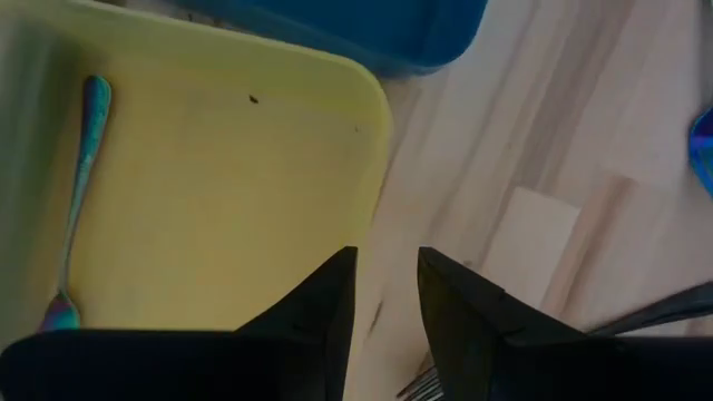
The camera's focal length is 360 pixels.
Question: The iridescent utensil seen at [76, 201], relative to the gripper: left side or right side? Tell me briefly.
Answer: From what I can see, left.

